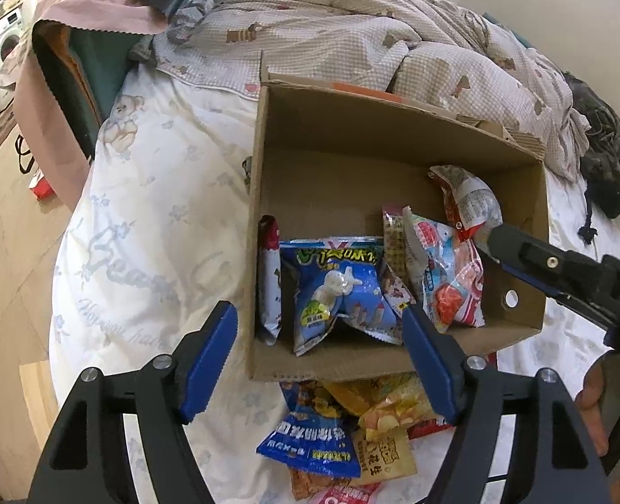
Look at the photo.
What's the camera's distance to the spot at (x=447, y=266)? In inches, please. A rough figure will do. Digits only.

8

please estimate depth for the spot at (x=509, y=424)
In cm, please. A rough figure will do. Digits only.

22

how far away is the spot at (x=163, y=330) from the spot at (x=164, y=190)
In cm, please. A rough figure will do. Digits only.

16

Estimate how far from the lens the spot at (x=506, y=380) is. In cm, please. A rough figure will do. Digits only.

6

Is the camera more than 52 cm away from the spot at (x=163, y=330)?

no

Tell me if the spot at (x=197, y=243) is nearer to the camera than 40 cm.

yes

